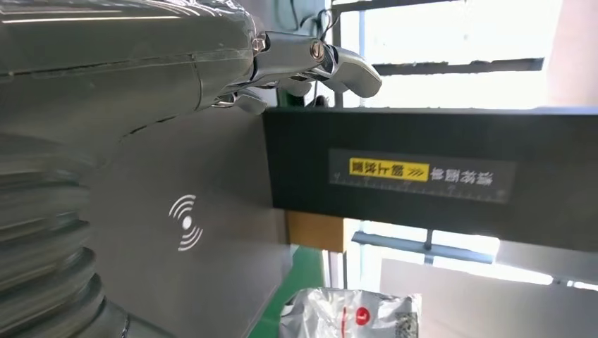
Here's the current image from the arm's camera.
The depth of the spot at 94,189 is 7.9 inches.
